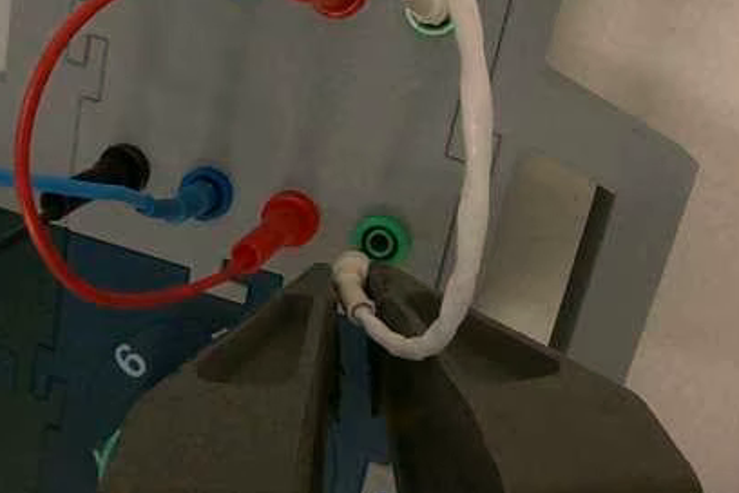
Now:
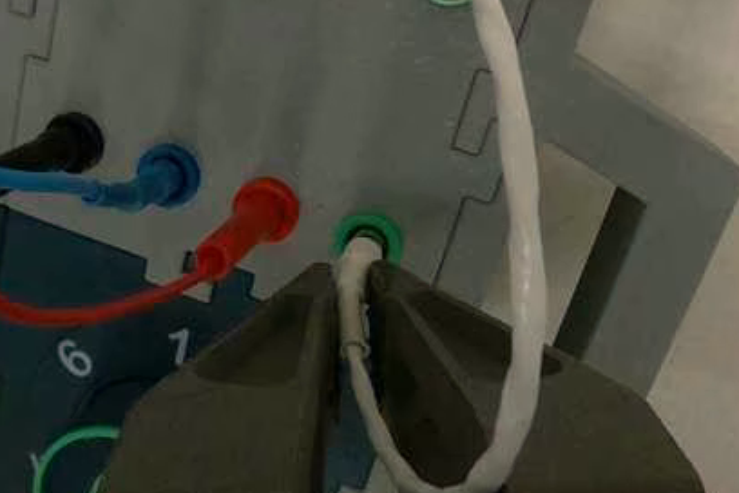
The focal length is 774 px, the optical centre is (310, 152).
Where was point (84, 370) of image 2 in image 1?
[138, 371]
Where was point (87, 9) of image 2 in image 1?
[132, 56]
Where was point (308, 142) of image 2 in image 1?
[323, 158]
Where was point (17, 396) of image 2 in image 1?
[80, 397]
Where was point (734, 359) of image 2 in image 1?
[731, 345]
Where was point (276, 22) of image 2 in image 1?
[290, 58]
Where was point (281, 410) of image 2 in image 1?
on the gripper
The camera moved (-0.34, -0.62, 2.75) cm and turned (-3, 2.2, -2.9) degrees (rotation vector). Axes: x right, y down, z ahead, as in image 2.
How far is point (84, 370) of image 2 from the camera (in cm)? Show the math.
Same point in image 1: (138, 371)
Lens distortion: small
Corrected for the turn = (138, 371) rotated by (3, -2.2, 2.9) degrees = (99, 320)
Disparity in y = 320 - 370 = -50 px
Pixels from centre = 320 - 152 = 168 px
Depth = (focal length × move down - pixels from centre × move ahead) / disparity = (774 × (-0.62) - 168 × 2.75) / (-50) = (-479.88 - 462) / (-50) = -941.88 / (-50) = 18.8 cm
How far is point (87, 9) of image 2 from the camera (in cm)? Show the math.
Same point in image 1: (132, 56)
Lens distortion: small
Corrected for the turn = (132, 56) rotated by (3, -2.2, 2.9) degrees = (105, 4)
Disparity in x = 105 - 87 = 18 px
Pixels from centre = 105 - 310 = -205 px
Depth = (focal length × move right - pixels from centre × move ahead) / disparity = (774 × (-0.34) - (-205) × 2.75) / 18 = (-263.16 - (-563.75)) / 18 = 300.59 / 18 = 16.7 cm
